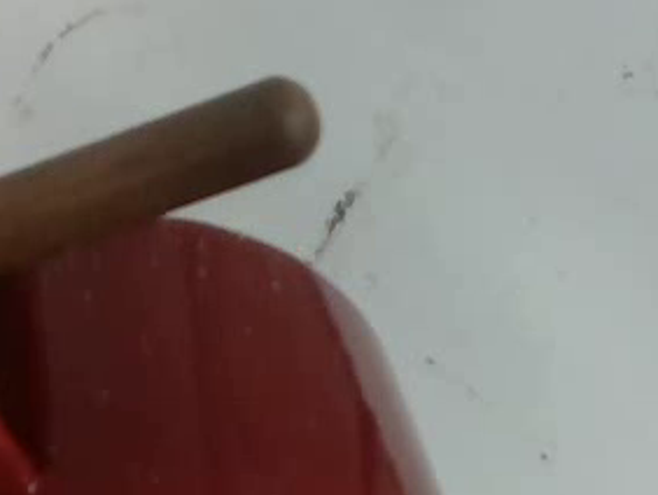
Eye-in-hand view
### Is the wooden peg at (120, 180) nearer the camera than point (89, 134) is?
Yes

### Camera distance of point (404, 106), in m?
Approximately 0.531 m.

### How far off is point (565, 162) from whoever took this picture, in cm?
Depth: 53.3 cm.

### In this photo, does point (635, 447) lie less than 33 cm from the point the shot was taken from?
No

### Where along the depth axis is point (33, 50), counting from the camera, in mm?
It's roughly 507 mm from the lens.

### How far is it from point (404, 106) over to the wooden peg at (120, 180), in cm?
40.1 cm

